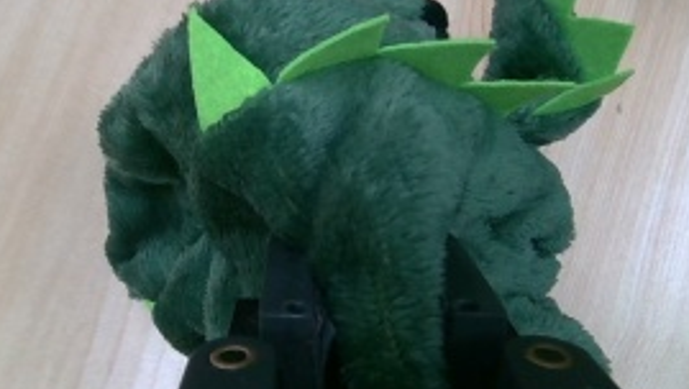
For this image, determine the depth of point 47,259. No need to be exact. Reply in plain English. Roughly 9 inches.
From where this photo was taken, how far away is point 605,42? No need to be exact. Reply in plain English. Looks like 4 inches.
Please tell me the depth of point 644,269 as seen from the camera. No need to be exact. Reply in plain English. 9 inches from the camera.
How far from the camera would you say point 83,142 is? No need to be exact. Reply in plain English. I'd say 9 inches.
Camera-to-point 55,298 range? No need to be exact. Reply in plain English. It's roughly 9 inches from the lens.
